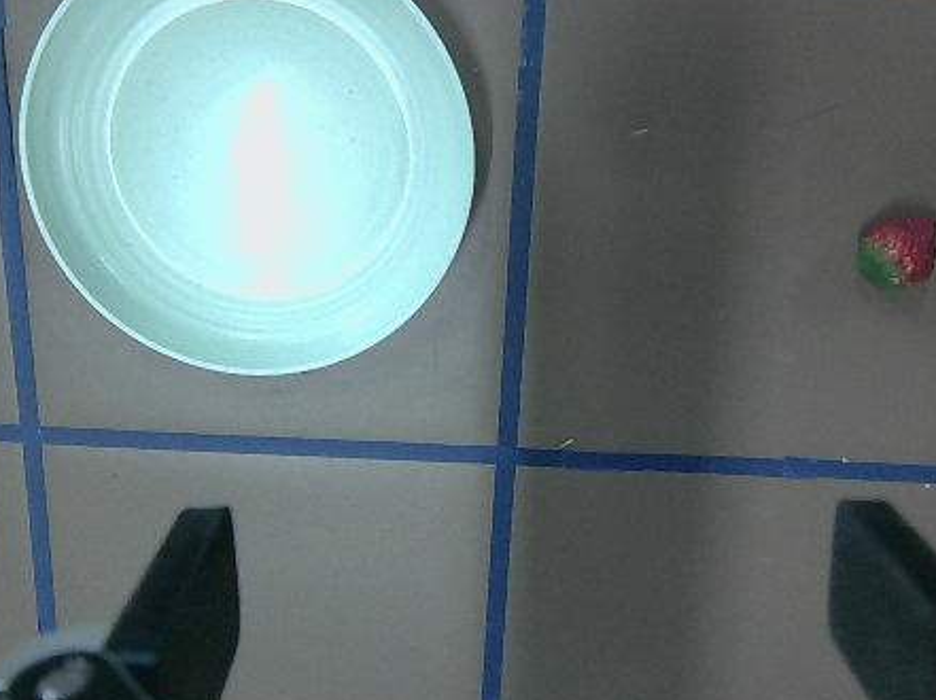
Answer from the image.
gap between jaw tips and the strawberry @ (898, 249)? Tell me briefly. From the end effector fingertips to the strawberry @ (898, 249) it is 32.9 centimetres.
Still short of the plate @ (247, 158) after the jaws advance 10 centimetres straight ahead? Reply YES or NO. YES
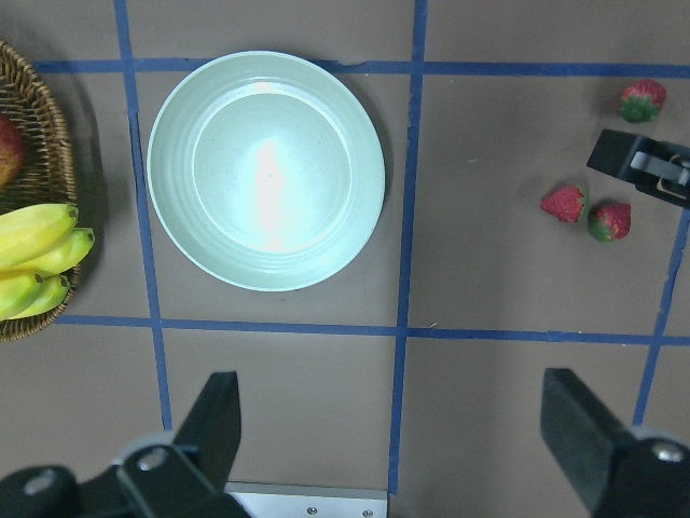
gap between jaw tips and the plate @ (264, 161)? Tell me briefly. From the end effector fingertips to the plate @ (264, 161) it is 30.7 centimetres.
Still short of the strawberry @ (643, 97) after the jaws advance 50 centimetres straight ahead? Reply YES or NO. NO
